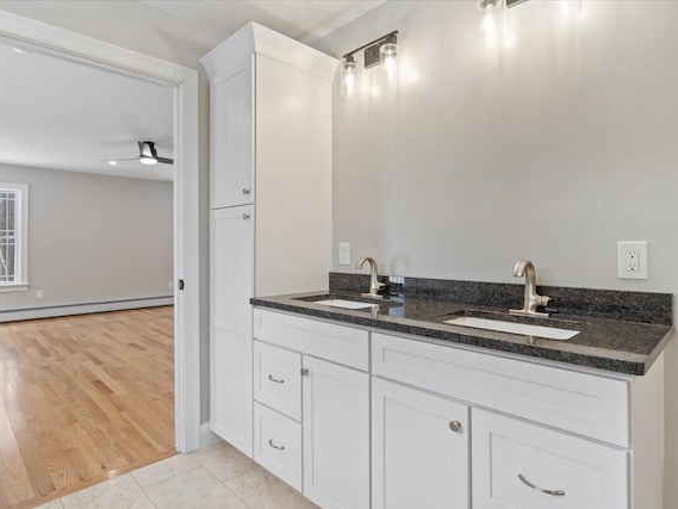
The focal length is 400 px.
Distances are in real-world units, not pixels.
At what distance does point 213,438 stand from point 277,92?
1.93 meters

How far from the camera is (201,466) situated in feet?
6.76

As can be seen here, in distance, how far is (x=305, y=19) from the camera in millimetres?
2176

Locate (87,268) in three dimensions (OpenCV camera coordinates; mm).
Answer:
(-4195, 238, 6629)

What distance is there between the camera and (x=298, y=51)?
80.9 inches

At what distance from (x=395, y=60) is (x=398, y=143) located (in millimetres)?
407

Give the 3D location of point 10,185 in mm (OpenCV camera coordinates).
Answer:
(-4851, -1020, 5837)

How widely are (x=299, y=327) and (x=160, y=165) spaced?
5.15 metres

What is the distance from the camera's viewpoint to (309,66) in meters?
2.13

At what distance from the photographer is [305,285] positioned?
216 centimetres

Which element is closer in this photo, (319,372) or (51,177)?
(319,372)

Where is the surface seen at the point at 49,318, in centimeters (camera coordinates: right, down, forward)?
(-452, 100, 619)

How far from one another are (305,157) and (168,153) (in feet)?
12.9

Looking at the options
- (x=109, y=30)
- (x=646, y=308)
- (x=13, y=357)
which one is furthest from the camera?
(x=13, y=357)

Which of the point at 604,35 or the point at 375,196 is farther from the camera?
the point at 375,196

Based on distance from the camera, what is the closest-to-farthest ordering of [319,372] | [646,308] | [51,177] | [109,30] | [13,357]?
[646,308] → [319,372] → [109,30] → [13,357] → [51,177]

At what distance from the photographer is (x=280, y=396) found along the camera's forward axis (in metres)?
1.77

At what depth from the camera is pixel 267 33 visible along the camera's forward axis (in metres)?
1.91

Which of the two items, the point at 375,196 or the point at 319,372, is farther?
the point at 375,196

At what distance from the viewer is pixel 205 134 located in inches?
88.9

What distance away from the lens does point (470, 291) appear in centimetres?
171

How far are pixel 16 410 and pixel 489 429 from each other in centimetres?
317

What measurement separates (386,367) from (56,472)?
185cm
